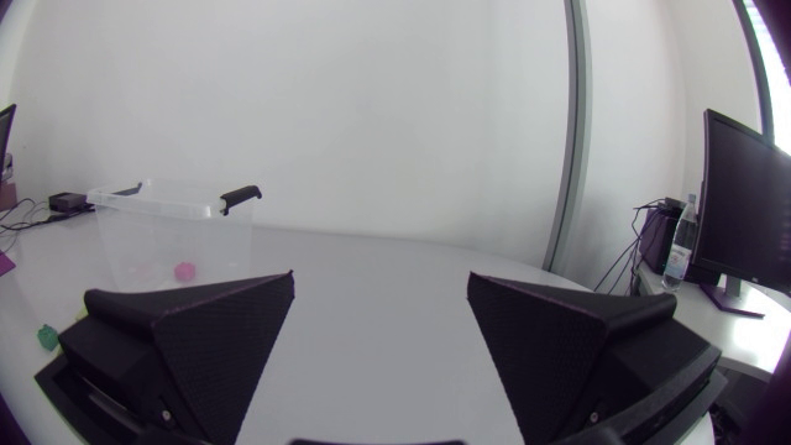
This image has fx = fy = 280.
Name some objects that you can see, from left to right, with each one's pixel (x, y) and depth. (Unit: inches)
- clear plastic storage box: [157, 234], 10.9 in
- pink ball: [184, 271], 11.9 in

